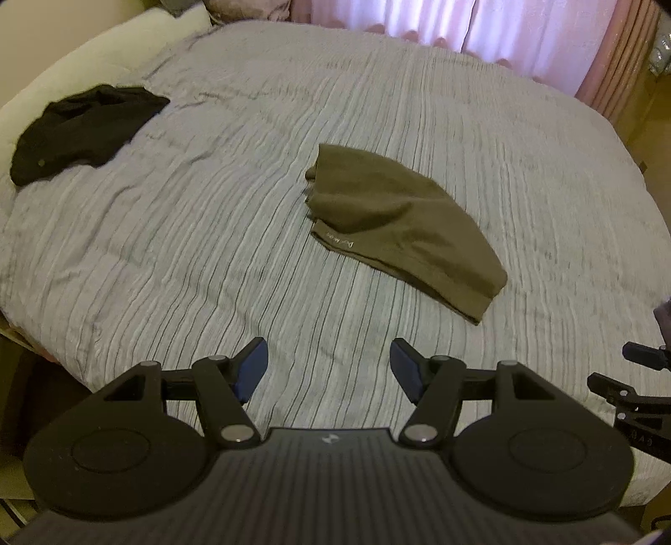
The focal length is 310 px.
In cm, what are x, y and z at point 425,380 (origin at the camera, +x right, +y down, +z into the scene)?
(3.0, 3.7, 9.4)

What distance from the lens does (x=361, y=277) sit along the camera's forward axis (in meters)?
0.457

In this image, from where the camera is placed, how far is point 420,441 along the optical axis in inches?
2.29

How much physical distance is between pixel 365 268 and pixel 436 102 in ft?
2.204

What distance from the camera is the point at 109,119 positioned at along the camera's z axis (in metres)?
0.511

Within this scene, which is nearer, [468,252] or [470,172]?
[468,252]

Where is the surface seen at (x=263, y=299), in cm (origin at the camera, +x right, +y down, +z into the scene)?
(-10.3, 4.5, 43.5)

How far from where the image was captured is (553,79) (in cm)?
128.1

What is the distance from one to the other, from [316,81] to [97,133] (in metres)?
0.622

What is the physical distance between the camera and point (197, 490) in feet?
0.138

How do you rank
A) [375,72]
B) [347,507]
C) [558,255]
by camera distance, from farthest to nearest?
1. [375,72]
2. [558,255]
3. [347,507]

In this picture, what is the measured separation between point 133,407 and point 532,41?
2107mm

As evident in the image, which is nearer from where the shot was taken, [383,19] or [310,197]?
[310,197]

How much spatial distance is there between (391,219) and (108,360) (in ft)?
1.601

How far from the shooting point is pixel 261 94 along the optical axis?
742mm

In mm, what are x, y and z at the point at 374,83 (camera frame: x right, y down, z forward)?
(122, -568, 835)

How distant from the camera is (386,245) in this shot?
47.5 cm

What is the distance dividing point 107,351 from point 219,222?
0.282 meters

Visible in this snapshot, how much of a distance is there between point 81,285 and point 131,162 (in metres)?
0.284

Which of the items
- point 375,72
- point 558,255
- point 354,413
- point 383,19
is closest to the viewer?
point 354,413

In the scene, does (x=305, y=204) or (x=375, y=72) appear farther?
(x=375, y=72)

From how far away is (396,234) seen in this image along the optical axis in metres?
0.468

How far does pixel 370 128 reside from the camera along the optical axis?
2.298 feet
